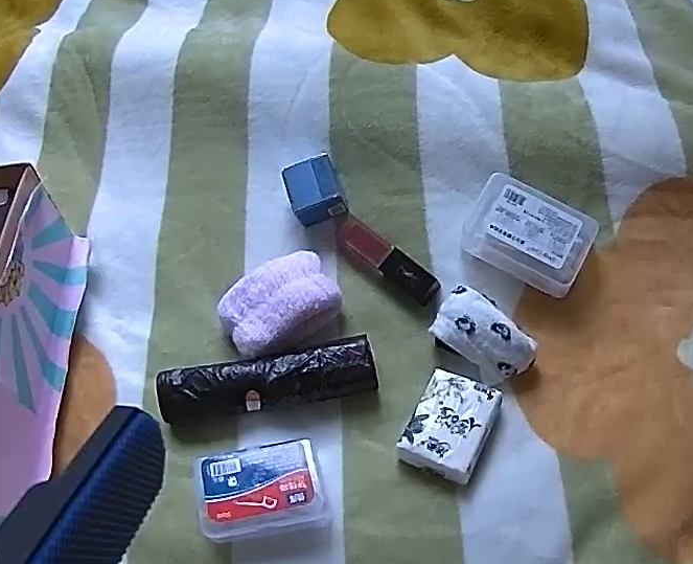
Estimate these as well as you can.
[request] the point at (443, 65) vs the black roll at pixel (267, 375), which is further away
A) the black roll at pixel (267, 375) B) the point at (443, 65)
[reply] B)
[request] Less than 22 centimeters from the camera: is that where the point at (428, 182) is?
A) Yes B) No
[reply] B)
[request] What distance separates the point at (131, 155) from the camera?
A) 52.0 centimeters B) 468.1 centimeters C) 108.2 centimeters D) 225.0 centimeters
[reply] A)
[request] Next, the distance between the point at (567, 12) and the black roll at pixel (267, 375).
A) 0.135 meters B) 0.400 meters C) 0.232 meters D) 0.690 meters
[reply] B)
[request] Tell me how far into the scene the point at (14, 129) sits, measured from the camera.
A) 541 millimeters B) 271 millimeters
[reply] A)
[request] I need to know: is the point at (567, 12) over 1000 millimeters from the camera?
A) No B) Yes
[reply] A)
